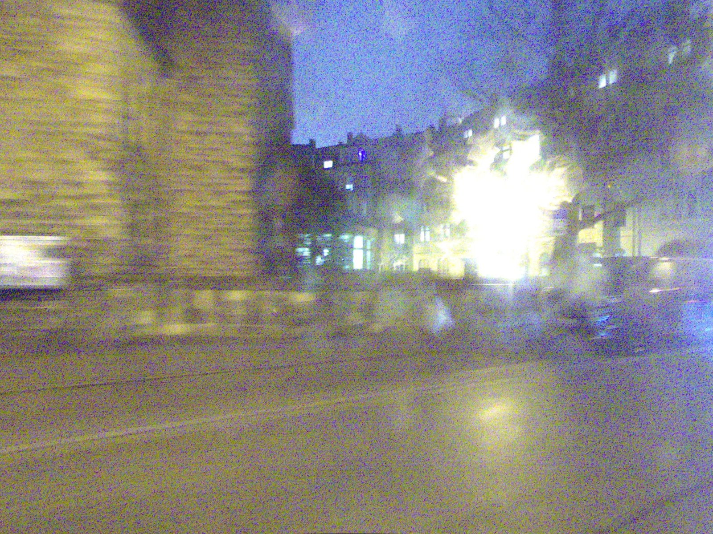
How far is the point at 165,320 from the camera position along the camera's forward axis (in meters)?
8.88

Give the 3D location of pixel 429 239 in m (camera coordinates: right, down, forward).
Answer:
(9.09, -3.25, 54.53)

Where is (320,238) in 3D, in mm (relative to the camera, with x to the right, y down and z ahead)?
(-1337, -1021, 16266)

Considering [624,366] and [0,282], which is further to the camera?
[0,282]

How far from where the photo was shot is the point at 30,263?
8421 mm

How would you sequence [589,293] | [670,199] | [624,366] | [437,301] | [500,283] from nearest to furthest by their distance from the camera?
[624,366]
[589,293]
[437,301]
[500,283]
[670,199]

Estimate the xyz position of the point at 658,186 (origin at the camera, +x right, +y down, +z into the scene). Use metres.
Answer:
(21.85, -5.60, 31.96)

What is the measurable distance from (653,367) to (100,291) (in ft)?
32.9

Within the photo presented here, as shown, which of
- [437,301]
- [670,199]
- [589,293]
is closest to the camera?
[589,293]

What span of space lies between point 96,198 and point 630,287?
34.9 feet

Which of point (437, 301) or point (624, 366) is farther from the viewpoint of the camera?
point (437, 301)

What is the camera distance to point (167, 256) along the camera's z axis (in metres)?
11.9

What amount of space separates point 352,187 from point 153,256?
166 ft

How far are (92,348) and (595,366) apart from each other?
8.28m

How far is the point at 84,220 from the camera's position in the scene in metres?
8.87

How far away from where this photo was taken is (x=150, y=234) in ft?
36.5

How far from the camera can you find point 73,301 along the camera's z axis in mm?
8735

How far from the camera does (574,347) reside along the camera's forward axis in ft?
27.9

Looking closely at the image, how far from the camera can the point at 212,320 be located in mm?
8971

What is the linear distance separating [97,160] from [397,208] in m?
51.8

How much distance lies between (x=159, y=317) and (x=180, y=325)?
0.53 meters

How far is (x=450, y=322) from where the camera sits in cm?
1117

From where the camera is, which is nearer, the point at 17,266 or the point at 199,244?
the point at 17,266
